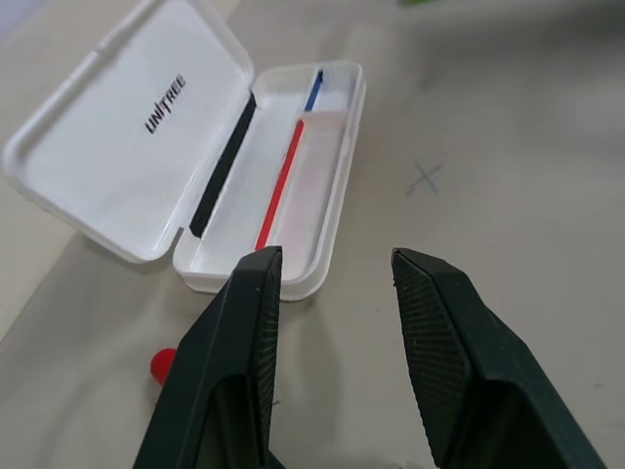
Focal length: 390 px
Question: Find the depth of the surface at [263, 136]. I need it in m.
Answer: Roughly 0.295 m from the viewpoint.

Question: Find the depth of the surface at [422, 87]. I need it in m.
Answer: Roughly 0.285 m from the viewpoint.

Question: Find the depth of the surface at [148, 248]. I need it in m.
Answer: Roughly 0.215 m from the viewpoint.

